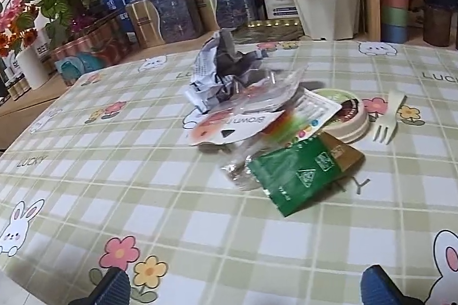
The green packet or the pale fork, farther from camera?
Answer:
pale fork
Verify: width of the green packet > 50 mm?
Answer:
yes
